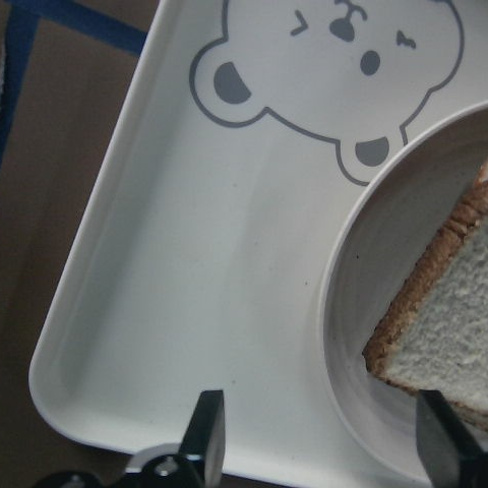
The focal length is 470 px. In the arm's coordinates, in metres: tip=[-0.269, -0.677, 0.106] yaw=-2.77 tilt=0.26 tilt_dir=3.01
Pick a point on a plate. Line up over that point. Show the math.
Plate: at (392, 223)
Spot straight below the gripper: (275, 336)
Offset right in the image ≈ 0.055 m
Offset up in the image ≈ 0.053 m
Image right, in the arm's axes = (cos(yaw), sin(yaw)) = (cos(-2.77), sin(-2.77)) = (-0.932, -0.363)
Image up, in the arm's axes = (-sin(yaw), cos(yaw)) = (0.363, -0.932)
Move = offset right * image right + offset up * image up = 0.055 * (-0.932, -0.363) + 0.053 * (0.363, -0.932) = (-0.032, -0.069) m
Target = tip + move = (-0.269, -0.677) + (-0.032, -0.069) = (-0.301, -0.746) m
Distance to move = sqrt((-0.032)^2 + (-0.069)^2) = 0.076 m
Lined up before the move (within 0.02 m)? 0.076 >= 0.02, so no
